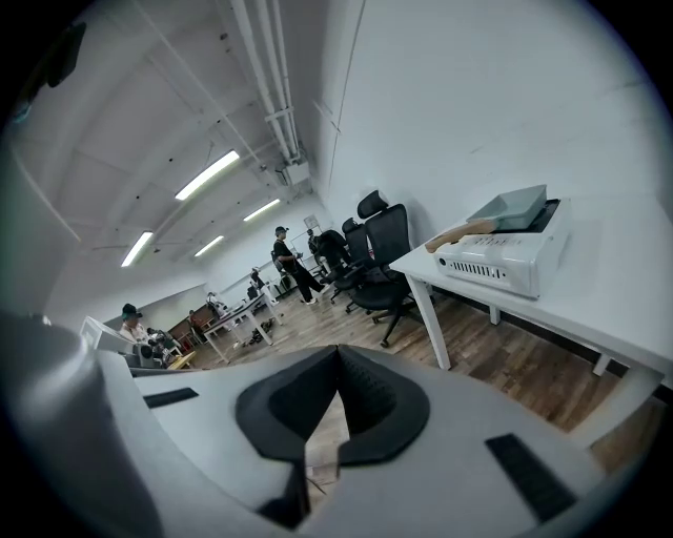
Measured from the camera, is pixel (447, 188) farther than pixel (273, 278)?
no
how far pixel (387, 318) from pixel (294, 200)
The distance is about 469 cm.
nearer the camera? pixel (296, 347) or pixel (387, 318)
Pretty sure it's pixel (387, 318).
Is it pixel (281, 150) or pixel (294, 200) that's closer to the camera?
That would be pixel (281, 150).
